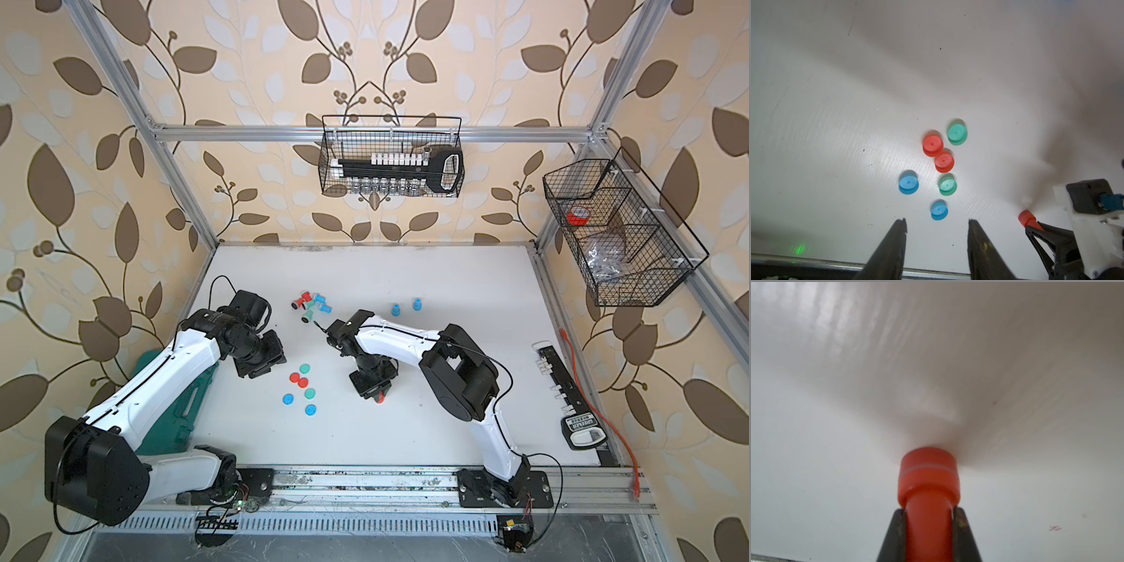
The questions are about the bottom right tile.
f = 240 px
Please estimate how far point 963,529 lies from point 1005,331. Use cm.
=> approx 6.3 cm
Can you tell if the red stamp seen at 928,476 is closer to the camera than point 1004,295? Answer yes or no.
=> No
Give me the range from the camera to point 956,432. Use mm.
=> Its depth is about 99 mm.
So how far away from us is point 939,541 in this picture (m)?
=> Point 939,541 sits about 0.087 m away.
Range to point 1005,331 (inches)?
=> The depth is 2.7 in.
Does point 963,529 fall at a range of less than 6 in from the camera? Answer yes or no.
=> Yes
